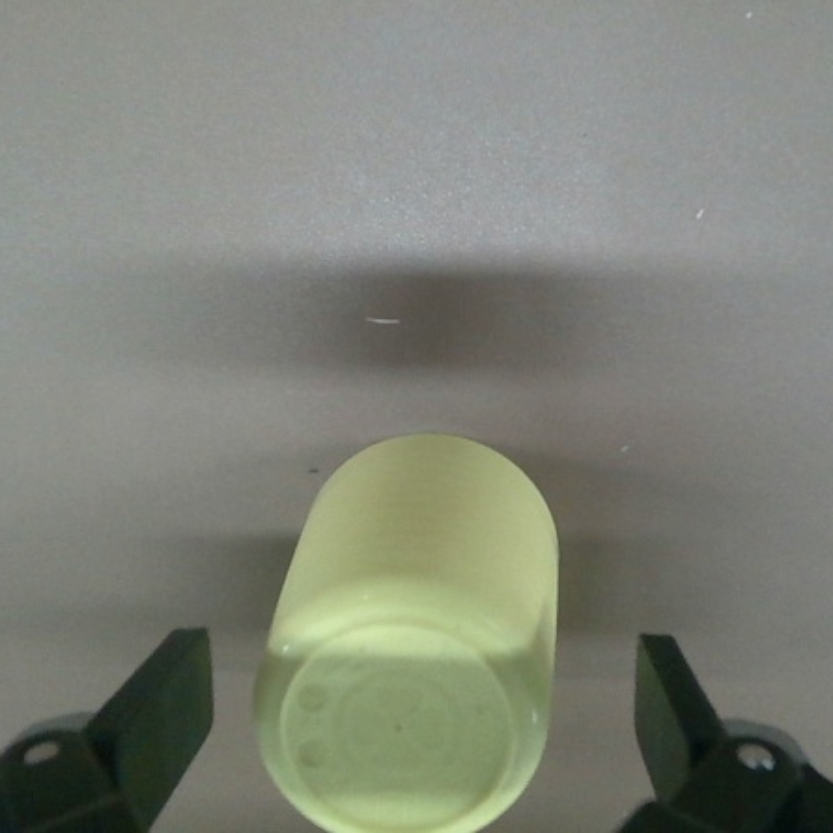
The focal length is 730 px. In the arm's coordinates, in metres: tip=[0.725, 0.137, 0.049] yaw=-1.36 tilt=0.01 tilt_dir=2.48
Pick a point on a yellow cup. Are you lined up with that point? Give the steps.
Yellow cup: at (413, 667)
Going straight down, the gripper lands at: (431, 650)
Gap right in the picture ~ 0.000 m
Gap up in the picture ~ 0.013 m (measured parallel to the ground, though from here the point appears below the landing spot)
Picture right, in the arm's axes = (cos(yaw), sin(yaw)) = (cos(-1.36), sin(-1.36)) = (0.209, -0.978)
Picture up, in the arm's axes = (-sin(yaw), cos(yaw)) = (0.978, 0.209)
Move = gap right * picture right + gap up * picture up = 0.000 * (0.209, -0.978) + 0.013 * (0.978, 0.209) = (0.013, 0.003) m
Target = tip + move = (0.725, 0.137) + (0.013, 0.003) = (0.738, 0.140) m
Length of the move = sqrt(0.013**2 + 0.003**2) = 0.013 m
Lined up (within 0.02 m)? 0.013 < 0.02, so yes
